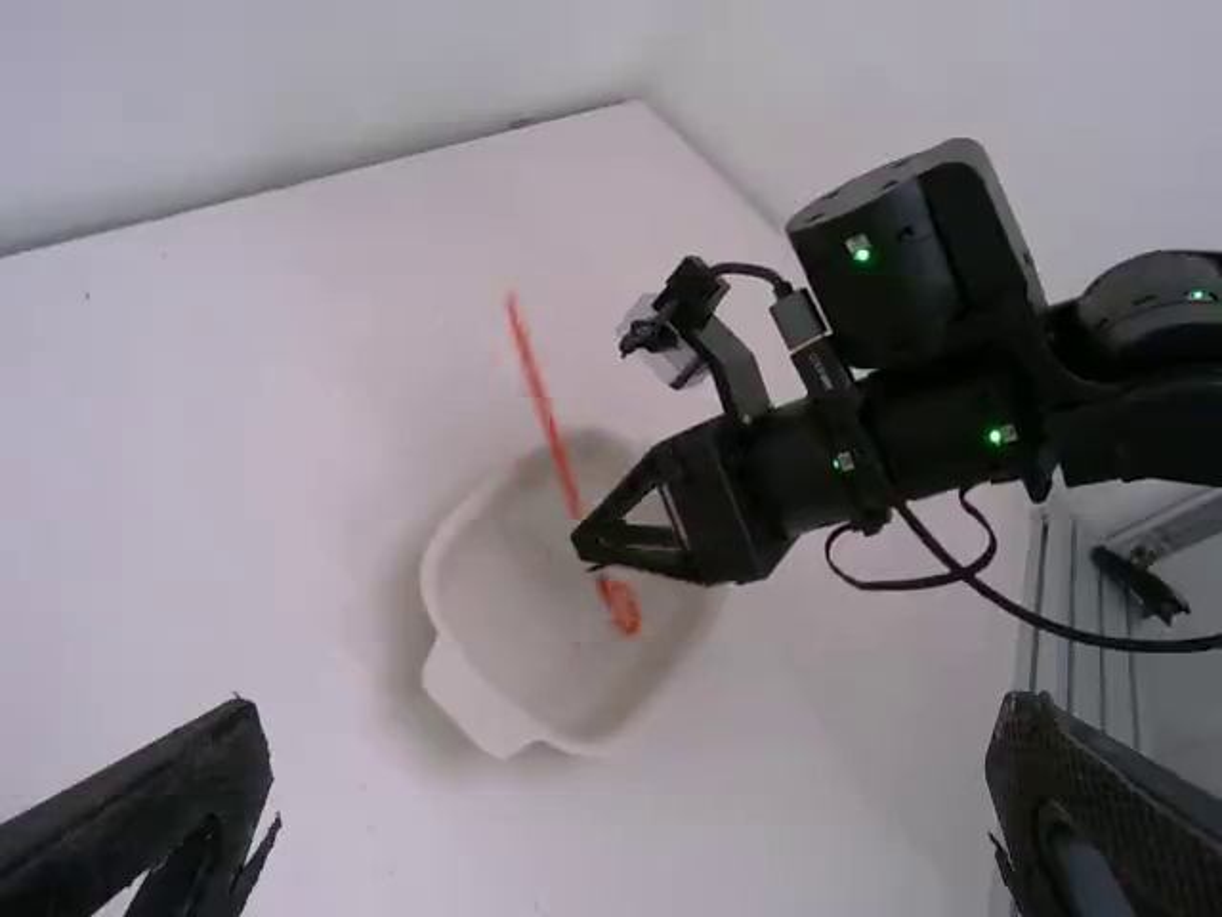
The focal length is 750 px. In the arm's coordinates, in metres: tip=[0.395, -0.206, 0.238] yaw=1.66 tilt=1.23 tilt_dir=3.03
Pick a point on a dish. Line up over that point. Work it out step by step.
Dish: at (442, 574)
Spot straight below the gripper: below the picture
Offset right in the picture ≈ 0.027 m
Offset up in the picture ≈ 0.172 m
Picture right, in the arm's axes = (cos(yaw), sin(yaw)) = (cos(1.66), sin(1.66)) = (-0.089, 0.996)
Picture up, in the arm's axes = (-sin(yaw), cos(yaw)) = (-0.996, -0.089)
Move = offset right * picture right + offset up * picture up = 0.027 * (-0.089, 0.996) + 0.172 * (-0.996, -0.089) = (-0.174, 0.012) m
Target = tip + move = (0.395, -0.206) + (-0.174, 0.012) = (0.221, -0.194) m
Distance to move = sqrt((-0.174)^2 + 0.012^2) = 0.174 m
Lined up before the move (within 0.02 m)? 0.174 >= 0.02, so no
